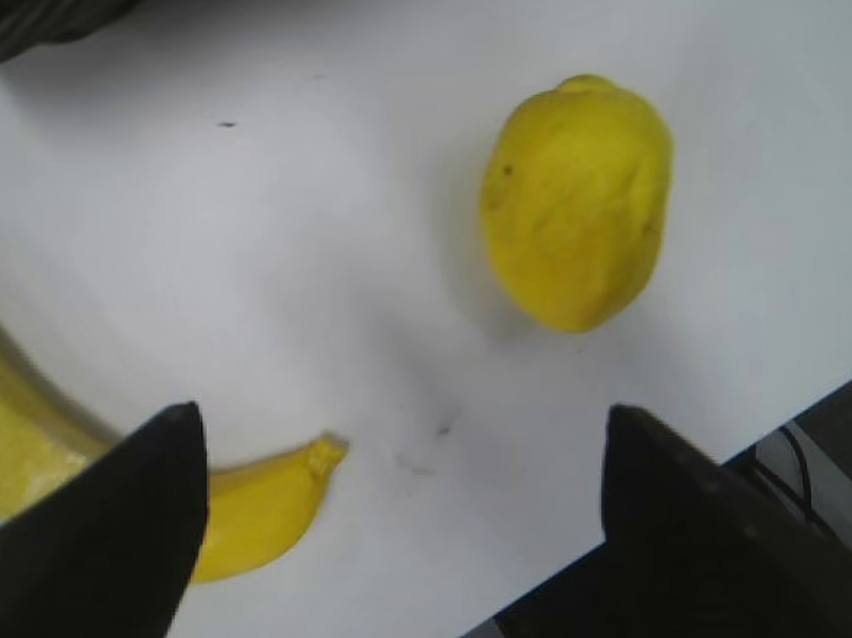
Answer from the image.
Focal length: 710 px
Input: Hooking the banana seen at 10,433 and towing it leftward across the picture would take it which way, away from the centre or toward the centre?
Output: Away from the centre
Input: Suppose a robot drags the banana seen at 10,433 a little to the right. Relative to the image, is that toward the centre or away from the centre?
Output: Toward the centre
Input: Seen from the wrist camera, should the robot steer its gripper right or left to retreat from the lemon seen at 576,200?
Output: Left
